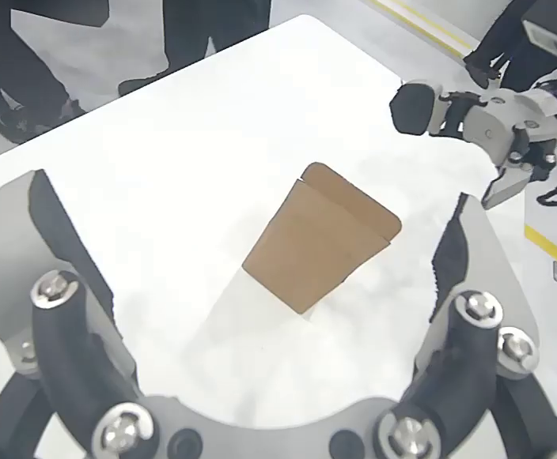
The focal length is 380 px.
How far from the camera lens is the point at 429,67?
2497 mm

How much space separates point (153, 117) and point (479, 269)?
1.455 feet

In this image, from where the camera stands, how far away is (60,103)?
1.044m

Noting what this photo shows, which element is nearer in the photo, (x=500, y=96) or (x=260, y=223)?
(x=500, y=96)

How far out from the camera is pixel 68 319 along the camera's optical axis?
2.80 inches

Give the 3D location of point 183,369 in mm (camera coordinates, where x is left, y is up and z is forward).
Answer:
(77, -112, 317)

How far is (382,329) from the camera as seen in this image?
1.387ft

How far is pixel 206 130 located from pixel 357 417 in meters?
0.459

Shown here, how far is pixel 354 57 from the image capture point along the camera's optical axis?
2.550ft

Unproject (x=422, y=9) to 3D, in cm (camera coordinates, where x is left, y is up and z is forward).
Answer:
(-117.6, 177.5, 285.7)

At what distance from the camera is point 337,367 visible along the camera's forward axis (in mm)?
376

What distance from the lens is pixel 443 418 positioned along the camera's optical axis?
2.70 inches

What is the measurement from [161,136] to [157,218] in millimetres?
121

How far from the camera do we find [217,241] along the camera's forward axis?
1.309 ft

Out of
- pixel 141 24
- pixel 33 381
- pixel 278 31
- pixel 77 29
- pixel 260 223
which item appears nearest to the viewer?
pixel 33 381

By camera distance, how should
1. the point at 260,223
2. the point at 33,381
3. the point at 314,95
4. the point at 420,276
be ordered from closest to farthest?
the point at 33,381
the point at 260,223
the point at 420,276
the point at 314,95

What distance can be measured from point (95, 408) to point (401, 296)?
0.436m

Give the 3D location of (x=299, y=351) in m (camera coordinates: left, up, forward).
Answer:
(-0.019, -0.114, 0.370)

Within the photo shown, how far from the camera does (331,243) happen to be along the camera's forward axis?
0.311m

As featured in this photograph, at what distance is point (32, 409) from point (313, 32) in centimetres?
84.1

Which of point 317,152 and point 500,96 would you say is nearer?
point 500,96

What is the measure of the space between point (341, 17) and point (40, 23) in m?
1.878

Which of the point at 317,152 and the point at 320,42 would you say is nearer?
the point at 317,152
